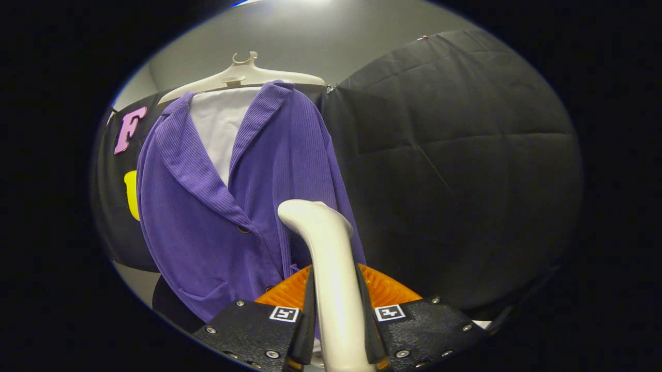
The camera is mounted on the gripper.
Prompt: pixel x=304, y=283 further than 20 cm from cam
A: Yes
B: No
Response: B

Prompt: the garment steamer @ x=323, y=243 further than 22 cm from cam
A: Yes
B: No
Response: B

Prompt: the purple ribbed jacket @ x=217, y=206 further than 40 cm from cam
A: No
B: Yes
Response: A

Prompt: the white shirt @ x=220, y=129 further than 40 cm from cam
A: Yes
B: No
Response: B

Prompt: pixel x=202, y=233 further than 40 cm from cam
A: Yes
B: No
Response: B

